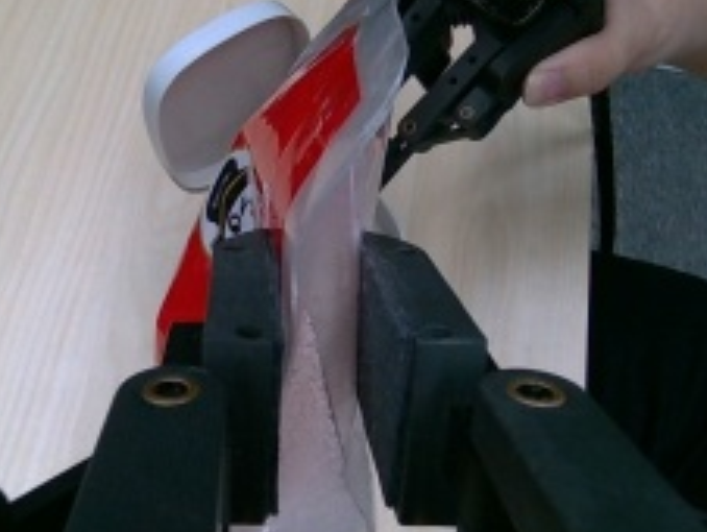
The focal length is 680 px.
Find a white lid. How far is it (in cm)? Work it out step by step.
Location: (220, 73)
Opposite edges: (160, 155), (270, 0)
Size in pixels = sqrt((270 - 160)^2 + (155 - 0)^2) = 190 px
Physical size ≈ 7.3 cm
Distance = focal length * physical size / size in pixels = 680 * 7.3 / 190 = 26.1 cm
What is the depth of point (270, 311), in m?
0.09
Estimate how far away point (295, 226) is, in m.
0.11
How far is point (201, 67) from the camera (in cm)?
24.8
